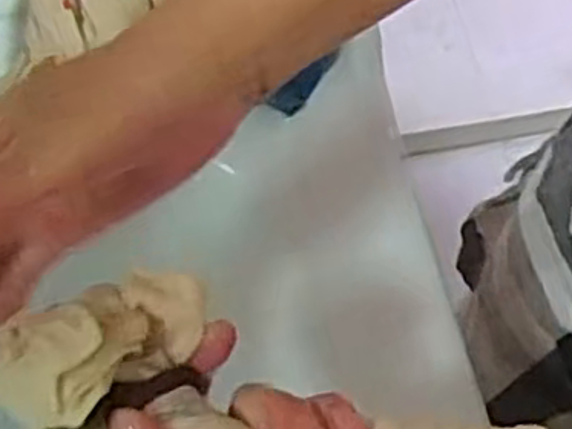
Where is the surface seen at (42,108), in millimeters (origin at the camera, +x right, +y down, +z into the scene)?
(-82, -36, 333)

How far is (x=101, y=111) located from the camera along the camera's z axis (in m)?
0.339

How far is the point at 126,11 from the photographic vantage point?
525 millimetres

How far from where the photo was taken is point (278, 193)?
55.0cm

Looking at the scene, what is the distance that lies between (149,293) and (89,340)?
0.107 ft

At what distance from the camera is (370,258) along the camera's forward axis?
537 millimetres

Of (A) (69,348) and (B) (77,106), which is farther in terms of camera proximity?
(B) (77,106)

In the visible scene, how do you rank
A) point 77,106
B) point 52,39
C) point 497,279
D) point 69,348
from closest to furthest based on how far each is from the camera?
point 69,348 → point 77,106 → point 52,39 → point 497,279

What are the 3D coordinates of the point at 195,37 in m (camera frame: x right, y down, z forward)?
(-0.032, -0.062, 0.348)

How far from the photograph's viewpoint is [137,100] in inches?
13.51

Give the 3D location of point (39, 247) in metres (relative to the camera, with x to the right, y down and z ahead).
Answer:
(-0.096, 0.013, 0.386)

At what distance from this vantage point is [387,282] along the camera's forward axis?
0.532 metres

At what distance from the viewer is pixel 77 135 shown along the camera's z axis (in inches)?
13.26

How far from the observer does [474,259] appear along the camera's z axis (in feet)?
2.514

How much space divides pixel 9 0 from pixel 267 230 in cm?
20.6

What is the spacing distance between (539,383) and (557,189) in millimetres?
171

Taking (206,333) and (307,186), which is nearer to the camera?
(206,333)

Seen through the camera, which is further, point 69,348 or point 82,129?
point 82,129

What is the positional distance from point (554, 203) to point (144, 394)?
0.315 meters

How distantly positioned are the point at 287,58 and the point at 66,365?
0.445 ft

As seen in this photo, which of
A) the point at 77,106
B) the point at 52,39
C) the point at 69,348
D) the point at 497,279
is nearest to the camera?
the point at 69,348

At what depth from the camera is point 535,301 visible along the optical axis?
615 mm
